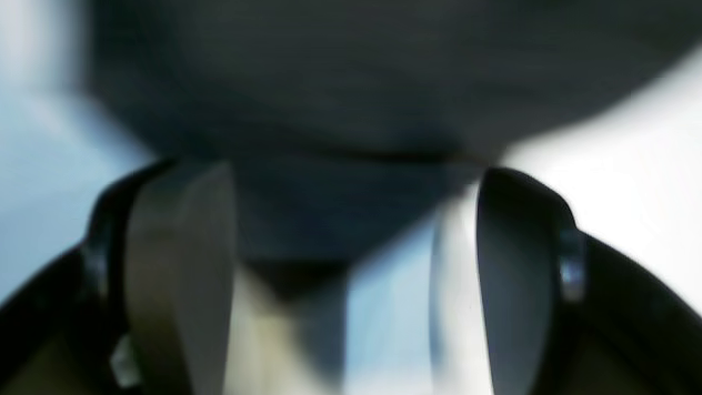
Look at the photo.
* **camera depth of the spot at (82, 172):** 126 mm
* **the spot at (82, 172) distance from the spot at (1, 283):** 29 mm
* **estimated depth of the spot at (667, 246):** 133 mm
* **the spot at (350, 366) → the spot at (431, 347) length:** 18 mm
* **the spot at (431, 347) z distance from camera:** 132 mm
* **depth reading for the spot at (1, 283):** 126 mm
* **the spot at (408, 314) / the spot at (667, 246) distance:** 59 mm
